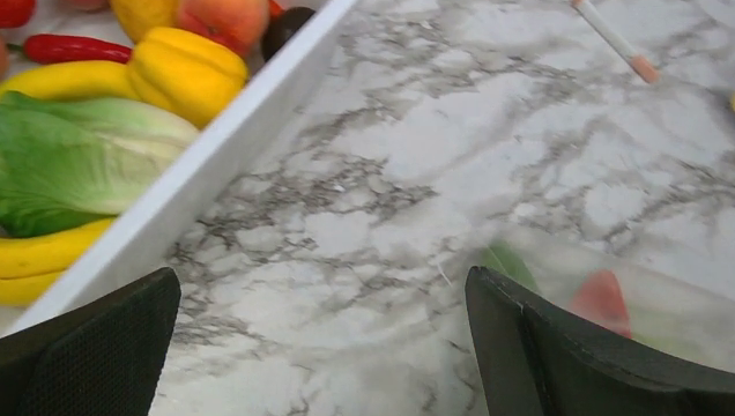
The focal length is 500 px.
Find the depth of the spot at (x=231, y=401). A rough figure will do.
15 inches
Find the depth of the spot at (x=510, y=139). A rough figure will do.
20 inches
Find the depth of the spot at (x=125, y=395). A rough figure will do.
4 inches
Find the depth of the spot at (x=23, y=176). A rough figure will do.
13 inches
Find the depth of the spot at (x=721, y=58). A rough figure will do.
22 inches
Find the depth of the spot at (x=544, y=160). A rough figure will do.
19 inches
